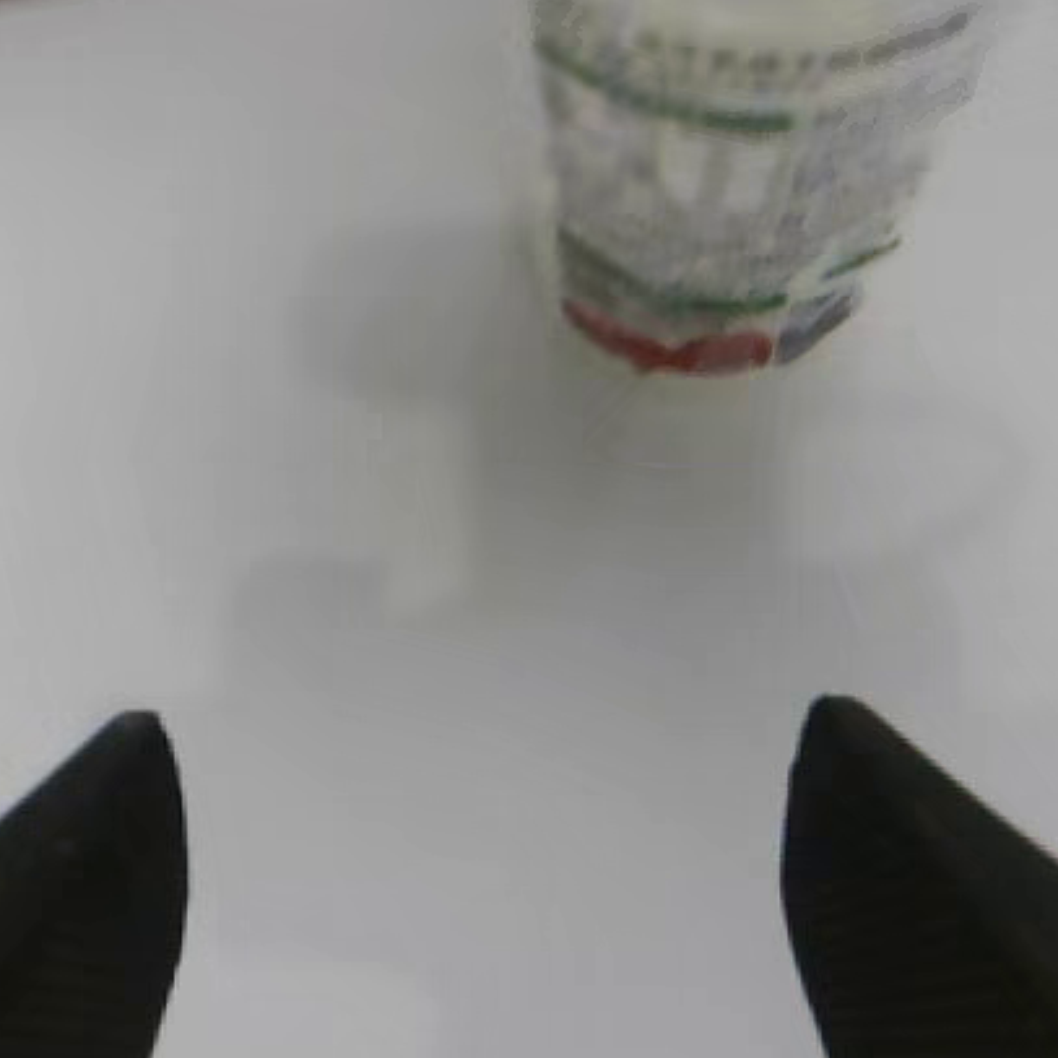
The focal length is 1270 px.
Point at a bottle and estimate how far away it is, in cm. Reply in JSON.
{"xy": [747, 183], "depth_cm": 11.8}
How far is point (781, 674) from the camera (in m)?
0.178
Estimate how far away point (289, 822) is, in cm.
17.8
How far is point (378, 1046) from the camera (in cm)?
17.2
